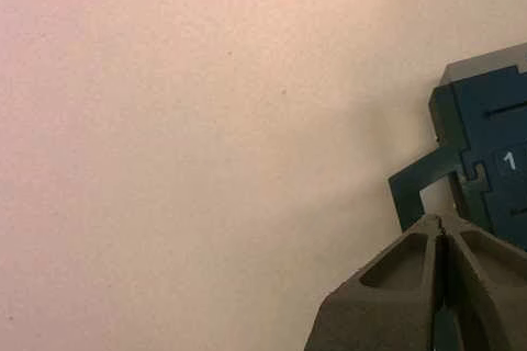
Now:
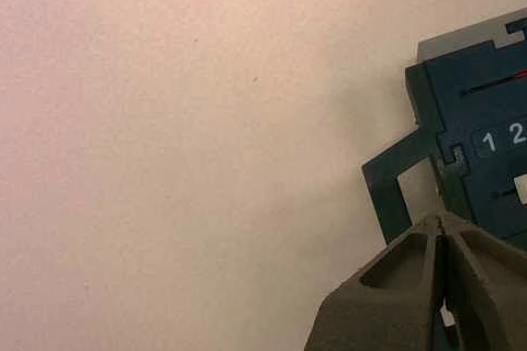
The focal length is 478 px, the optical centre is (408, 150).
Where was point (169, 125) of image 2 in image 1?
[199, 132]
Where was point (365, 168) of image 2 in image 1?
[391, 181]
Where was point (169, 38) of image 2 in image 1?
[204, 50]
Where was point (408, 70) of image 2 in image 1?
[436, 90]
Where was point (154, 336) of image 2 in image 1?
[171, 336]
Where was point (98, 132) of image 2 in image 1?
[130, 135]
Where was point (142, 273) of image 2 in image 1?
[163, 274]
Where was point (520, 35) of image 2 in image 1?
out of view
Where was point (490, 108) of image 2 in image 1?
[512, 128]
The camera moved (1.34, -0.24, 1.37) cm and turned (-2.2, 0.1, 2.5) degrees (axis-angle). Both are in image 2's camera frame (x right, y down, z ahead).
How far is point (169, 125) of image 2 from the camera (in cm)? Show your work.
In image 1: (199, 132)
Lens distortion: small
With the camera's turn undone = (199, 132) rotated by (2.2, -0.1, -2.5) degrees = (197, 123)
Parallax in x = 197 - 169 = 28 px
Pixels from centre = 197 - 408 = -211 px
Depth = (focal length * move right - pixels from centre * move ahead) / parallax = (478 * 1.34 - (-211) * 1.37) / 28 = (640.52 - (-289.07)) / 28 = 929.59 / 28 = 33.2 cm
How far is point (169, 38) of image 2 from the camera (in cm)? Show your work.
In image 1: (204, 50)
Lens distortion: small
With the camera's turn undone = (204, 50) rotated by (2.2, -0.1, -2.5) degrees = (197, 40)
Parallax in x = 197 - 169 = 28 px
Pixels from centre = 197 - 408 = -211 px
Depth = (focal length * move right - pixels from centre * move ahead) / parallax = (478 * 1.34 - (-211) * 1.37) / 28 = (640.52 - (-289.07)) / 28 = 929.59 / 28 = 33.2 cm
